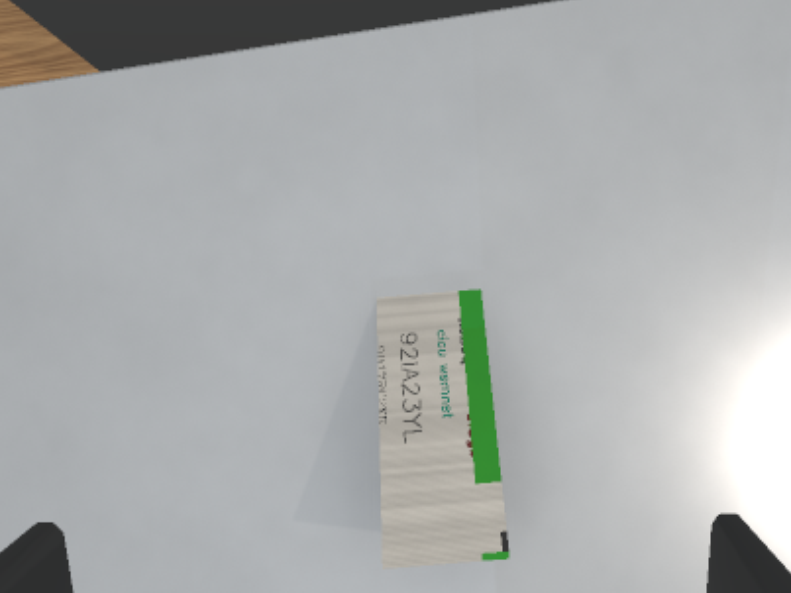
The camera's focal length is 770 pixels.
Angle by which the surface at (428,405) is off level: 28 deg
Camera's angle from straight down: 6 deg
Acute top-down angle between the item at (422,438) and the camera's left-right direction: 86 deg
